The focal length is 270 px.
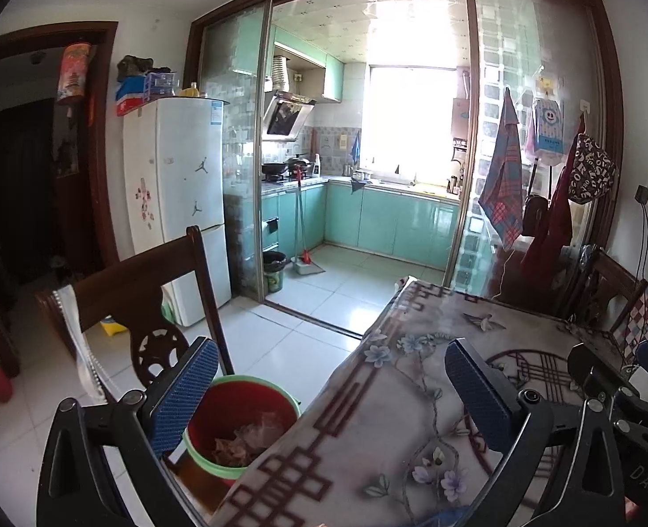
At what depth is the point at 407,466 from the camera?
300 mm

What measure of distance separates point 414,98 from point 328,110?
1.133 meters

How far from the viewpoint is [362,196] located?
9.208 ft

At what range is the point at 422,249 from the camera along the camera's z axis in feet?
8.903

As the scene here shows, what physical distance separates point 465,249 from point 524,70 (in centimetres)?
95.6

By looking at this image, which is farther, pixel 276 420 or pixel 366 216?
pixel 366 216

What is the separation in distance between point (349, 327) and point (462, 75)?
289.0 centimetres

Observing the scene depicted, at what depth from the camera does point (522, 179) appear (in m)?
0.900

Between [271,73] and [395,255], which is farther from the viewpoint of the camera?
[395,255]

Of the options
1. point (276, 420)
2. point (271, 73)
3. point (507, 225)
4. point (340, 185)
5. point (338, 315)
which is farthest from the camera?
point (340, 185)

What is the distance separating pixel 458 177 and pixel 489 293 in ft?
6.419

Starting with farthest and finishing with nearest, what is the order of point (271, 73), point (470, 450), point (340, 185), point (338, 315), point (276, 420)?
1. point (340, 185)
2. point (271, 73)
3. point (338, 315)
4. point (276, 420)
5. point (470, 450)

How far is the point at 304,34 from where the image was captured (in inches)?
76.91

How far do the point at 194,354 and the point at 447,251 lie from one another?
2830 millimetres

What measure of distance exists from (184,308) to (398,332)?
1497mm

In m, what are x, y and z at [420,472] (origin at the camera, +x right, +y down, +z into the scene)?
(0.137, 0.303, 0.287)

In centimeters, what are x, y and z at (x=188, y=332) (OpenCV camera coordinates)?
(-90.8, 46.3, 161.1)

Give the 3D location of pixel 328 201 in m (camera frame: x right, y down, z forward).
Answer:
(0.051, -0.701, 2.998)

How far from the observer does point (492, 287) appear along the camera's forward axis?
1.196 m

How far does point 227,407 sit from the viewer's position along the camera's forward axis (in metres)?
0.543

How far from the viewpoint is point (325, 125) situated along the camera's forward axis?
324.2 centimetres

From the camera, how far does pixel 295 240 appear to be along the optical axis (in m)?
2.524

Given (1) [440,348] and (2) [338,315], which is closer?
(1) [440,348]
